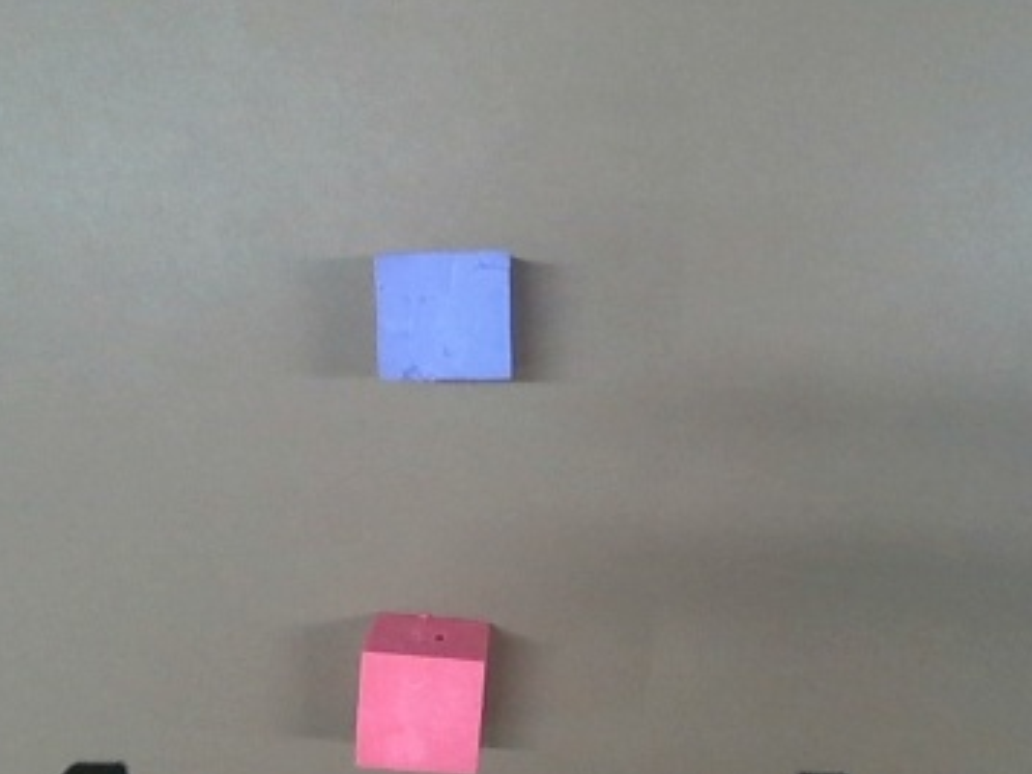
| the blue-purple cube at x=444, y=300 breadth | 61 millimetres |
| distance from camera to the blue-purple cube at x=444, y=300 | 517 millimetres |
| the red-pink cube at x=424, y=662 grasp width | 59 millimetres |
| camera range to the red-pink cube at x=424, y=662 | 540 millimetres |
